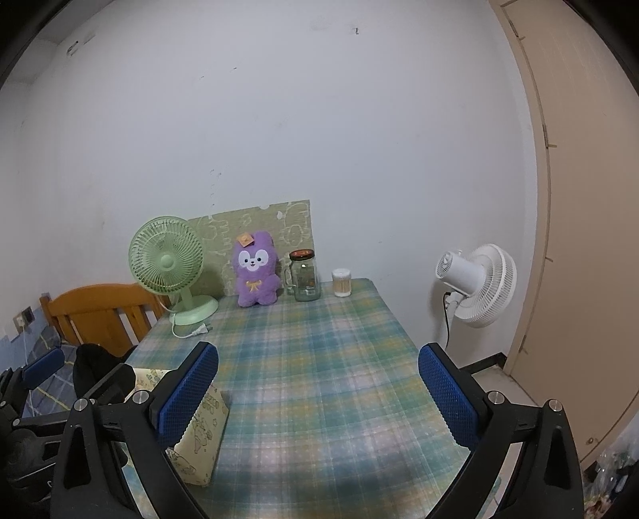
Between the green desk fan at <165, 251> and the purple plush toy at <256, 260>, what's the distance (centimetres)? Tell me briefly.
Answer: Close to 26.3 cm.
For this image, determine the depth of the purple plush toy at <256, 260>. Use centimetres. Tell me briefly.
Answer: 69.3 cm from the camera.
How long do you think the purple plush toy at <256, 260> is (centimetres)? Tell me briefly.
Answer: Looks like 18.1 cm.
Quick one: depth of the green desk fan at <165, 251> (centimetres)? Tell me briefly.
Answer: 52.9 cm or so.
